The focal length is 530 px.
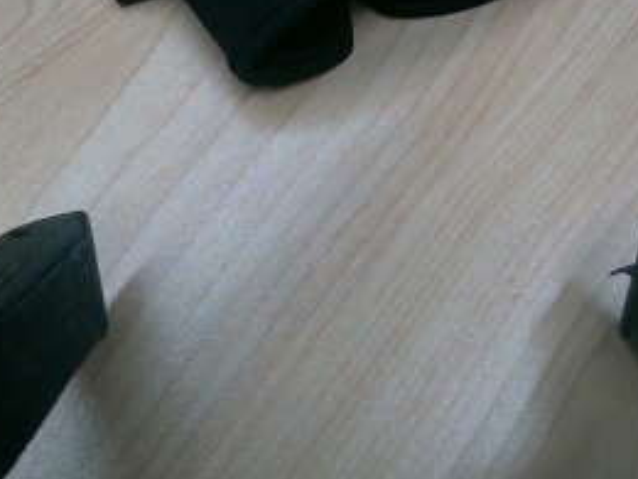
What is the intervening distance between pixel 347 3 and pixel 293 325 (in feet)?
0.233

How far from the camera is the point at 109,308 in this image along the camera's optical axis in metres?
0.097

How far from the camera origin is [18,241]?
2.88 inches

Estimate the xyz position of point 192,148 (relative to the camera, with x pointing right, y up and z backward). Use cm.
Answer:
(-2.6, 1.9, -11.0)

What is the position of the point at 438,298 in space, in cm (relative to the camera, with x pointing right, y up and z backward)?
(2.2, -1.1, -9.7)

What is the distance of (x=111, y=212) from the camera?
0.342 ft

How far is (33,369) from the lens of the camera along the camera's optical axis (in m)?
0.067

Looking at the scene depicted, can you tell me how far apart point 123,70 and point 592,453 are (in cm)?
11.8

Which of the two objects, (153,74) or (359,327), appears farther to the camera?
(153,74)

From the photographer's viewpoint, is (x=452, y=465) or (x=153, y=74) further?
(x=153, y=74)

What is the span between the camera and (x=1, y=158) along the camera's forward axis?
10.9 cm

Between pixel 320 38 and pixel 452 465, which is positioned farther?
pixel 320 38

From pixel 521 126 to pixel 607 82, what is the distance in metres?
0.024

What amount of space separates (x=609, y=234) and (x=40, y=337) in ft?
0.323

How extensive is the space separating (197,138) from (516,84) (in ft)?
0.228

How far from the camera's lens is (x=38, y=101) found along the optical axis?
0.377 feet

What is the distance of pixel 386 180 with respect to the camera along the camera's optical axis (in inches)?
4.19

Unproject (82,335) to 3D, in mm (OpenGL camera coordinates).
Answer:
(-35, -14, -79)

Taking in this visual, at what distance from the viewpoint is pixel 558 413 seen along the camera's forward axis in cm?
8.9

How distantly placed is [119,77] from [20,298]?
0.068 metres

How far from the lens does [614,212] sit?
0.103m
